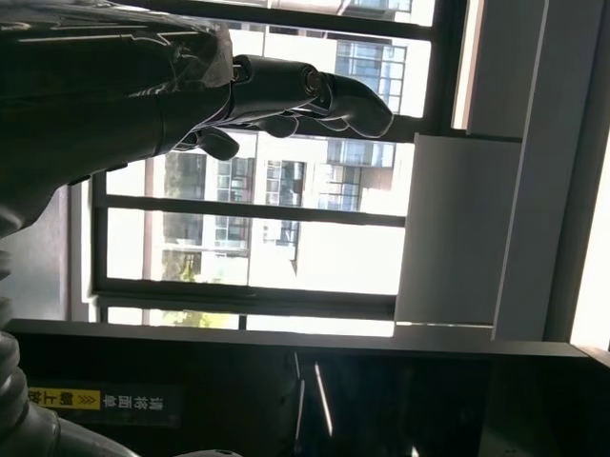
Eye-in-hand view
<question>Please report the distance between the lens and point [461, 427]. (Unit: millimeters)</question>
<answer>about 422 millimeters</answer>
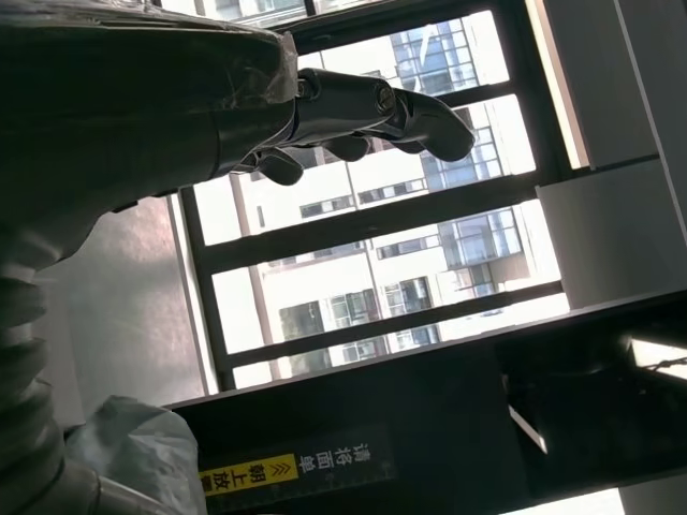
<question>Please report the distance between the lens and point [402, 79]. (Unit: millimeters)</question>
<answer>about 2523 millimeters</answer>
